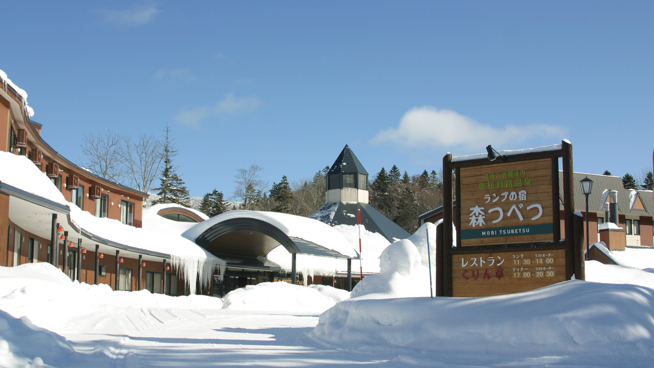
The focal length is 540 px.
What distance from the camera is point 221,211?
210 feet

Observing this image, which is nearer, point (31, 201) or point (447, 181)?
point (447, 181)

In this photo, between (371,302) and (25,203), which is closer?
(371,302)

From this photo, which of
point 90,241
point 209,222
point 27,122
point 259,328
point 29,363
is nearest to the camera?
point 29,363

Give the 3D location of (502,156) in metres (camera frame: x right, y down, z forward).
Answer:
(2.84, -0.44, 8.75)

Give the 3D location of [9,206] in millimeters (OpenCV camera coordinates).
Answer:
(-9234, 656, 15719)

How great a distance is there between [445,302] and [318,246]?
72.0ft

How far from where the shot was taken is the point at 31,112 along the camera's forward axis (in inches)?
753

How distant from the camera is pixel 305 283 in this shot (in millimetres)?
31438

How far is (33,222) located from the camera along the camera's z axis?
1809cm

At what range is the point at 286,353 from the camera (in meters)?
6.73

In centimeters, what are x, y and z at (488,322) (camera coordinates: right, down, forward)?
(188, 162, 629)

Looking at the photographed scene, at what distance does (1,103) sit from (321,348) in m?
13.6

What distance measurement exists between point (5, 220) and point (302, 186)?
60.7 m

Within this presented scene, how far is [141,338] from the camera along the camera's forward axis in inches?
313

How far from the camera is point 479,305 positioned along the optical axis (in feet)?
22.3

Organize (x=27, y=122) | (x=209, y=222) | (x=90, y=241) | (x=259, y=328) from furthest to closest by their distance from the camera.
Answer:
(x=209, y=222), (x=90, y=241), (x=27, y=122), (x=259, y=328)

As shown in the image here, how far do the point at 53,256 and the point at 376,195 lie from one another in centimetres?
6178

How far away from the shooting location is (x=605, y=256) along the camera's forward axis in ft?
76.9

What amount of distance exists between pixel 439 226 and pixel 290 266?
27.3 m

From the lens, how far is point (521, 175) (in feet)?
28.4

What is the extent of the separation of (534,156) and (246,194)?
178 feet
